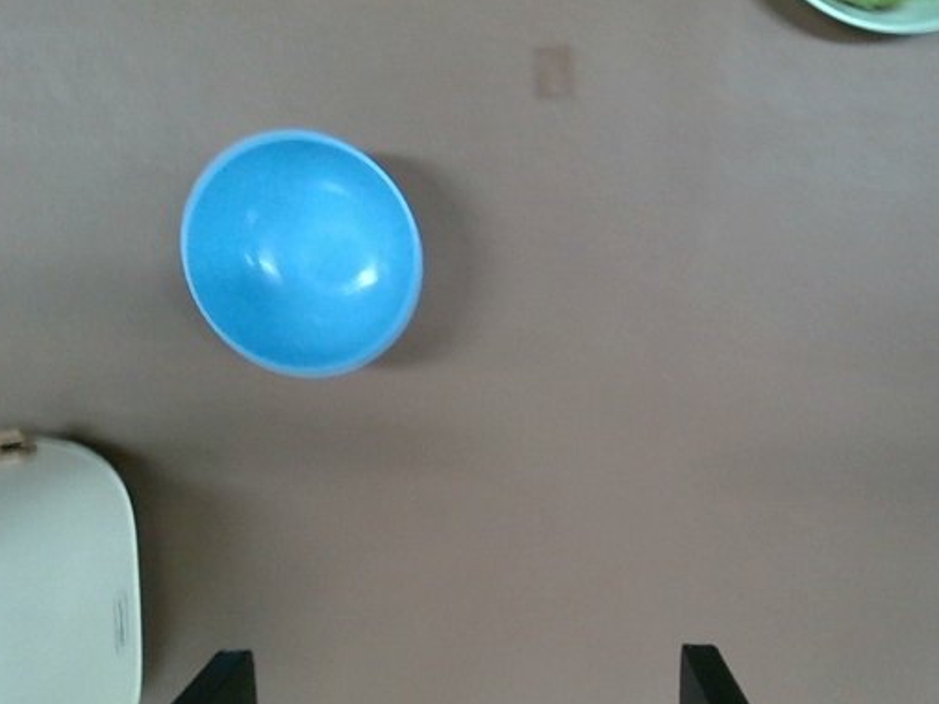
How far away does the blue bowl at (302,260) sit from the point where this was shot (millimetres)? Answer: 443
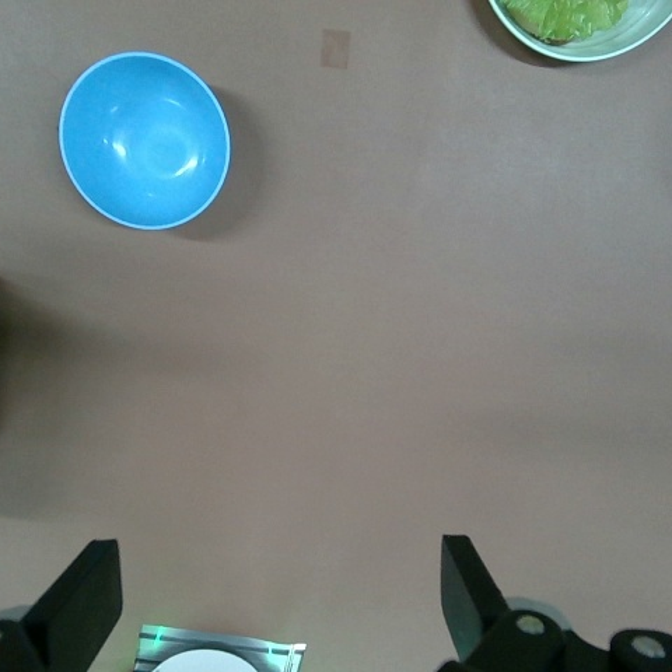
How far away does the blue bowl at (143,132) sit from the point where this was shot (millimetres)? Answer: 467
